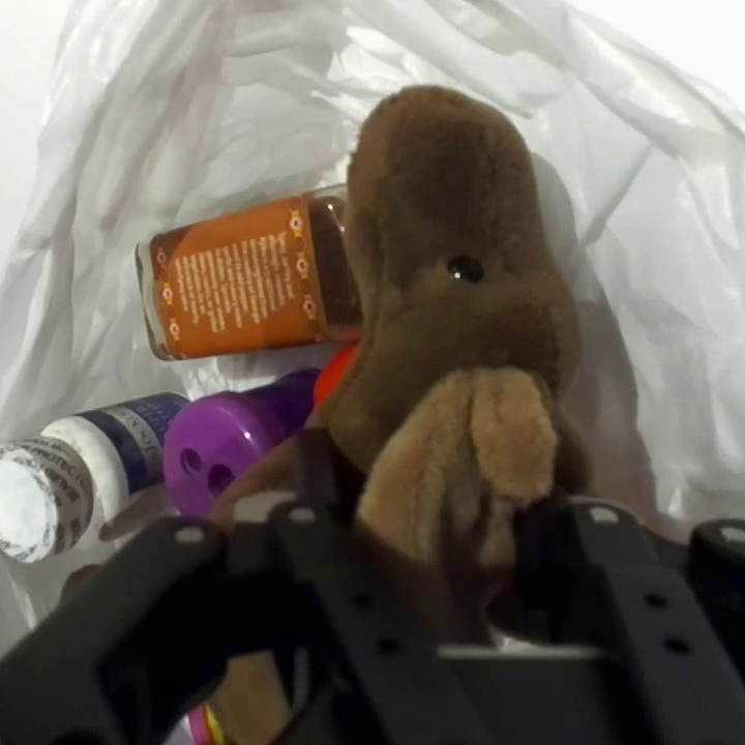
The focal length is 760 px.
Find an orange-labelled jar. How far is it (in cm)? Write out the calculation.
Position in the image: (240, 278)
Edge pixels: (236, 211), (258, 351)
Apparent size = √((258 - 236)² + (351 - 211)²) = 142 px
Actual size ≈ 4.2 cm
Depth = focal length · actual size / apparent size = 760 · 4.2 / 142 = 22.5 cm
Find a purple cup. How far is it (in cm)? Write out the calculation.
Position in the image: (225, 436)
Edge pixels: (165, 487), (290, 373)
Apparent size = √((290 - 165)² + (487 - 373)²) = 169 px
Actual size ≈ 5.3 cm
Depth = focal length · actual size / apparent size = 760 · 5.3 / 169 = 23.8 cm
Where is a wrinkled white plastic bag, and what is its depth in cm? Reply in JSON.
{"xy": [731, 270], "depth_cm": 17.5}
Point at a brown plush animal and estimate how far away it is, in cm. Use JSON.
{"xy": [446, 237], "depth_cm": 15.7}
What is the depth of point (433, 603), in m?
0.12
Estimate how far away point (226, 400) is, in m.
0.22
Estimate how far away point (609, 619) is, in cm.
9.5
